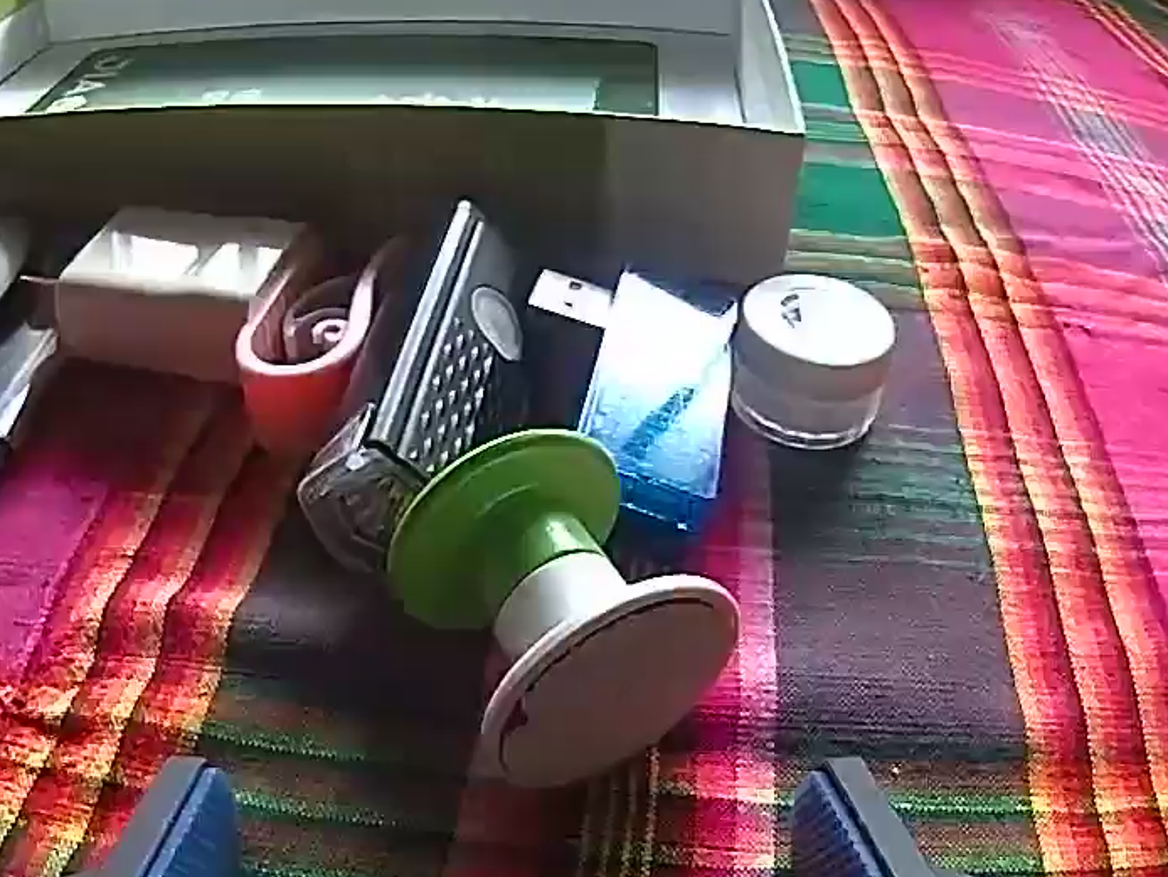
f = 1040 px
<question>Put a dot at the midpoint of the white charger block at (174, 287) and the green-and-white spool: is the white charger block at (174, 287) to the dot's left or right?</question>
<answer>Left</answer>
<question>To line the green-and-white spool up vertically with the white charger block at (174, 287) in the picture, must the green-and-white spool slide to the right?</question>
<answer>No</answer>
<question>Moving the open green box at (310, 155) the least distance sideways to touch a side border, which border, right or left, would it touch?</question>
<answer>Left</answer>
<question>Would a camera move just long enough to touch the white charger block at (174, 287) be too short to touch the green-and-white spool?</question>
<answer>No</answer>
